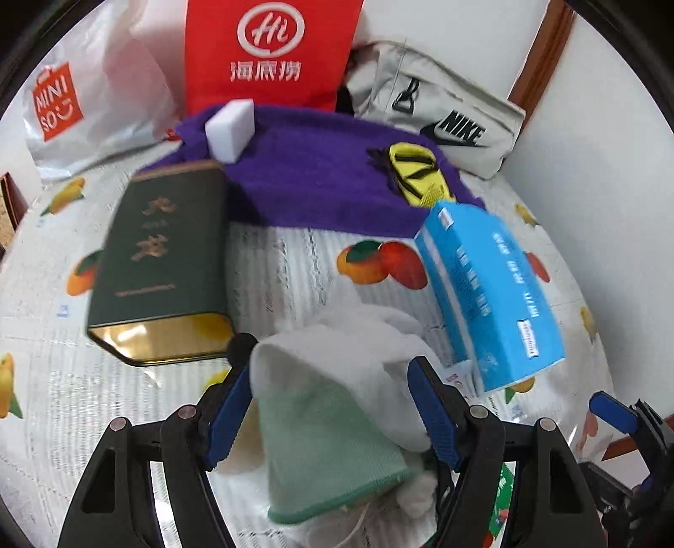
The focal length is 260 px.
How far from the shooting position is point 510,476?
13.2cm

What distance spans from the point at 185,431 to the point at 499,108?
570 mm

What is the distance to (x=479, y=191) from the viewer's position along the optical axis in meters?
0.363

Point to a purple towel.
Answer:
[319,181]

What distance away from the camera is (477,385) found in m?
0.156

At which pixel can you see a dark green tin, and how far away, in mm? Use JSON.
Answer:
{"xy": [164, 261], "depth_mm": 104}

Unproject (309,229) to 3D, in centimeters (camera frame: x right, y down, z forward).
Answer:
(-2.0, -5.5, 21.9)

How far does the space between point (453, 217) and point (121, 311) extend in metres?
0.227

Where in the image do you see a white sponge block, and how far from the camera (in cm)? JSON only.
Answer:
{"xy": [229, 126], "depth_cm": 20.3}

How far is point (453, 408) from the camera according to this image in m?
0.073

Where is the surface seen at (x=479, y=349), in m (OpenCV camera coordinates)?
(0.102, 0.040, 0.157)

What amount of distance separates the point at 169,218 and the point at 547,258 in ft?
1.632

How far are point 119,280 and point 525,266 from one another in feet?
0.915

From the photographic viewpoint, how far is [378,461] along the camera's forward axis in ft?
0.326

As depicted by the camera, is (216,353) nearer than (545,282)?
Yes

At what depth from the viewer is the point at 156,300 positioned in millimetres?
94

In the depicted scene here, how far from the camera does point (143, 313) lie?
89mm

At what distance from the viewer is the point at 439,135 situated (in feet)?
1.088

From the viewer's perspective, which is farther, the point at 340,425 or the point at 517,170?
the point at 517,170

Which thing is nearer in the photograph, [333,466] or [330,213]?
[333,466]
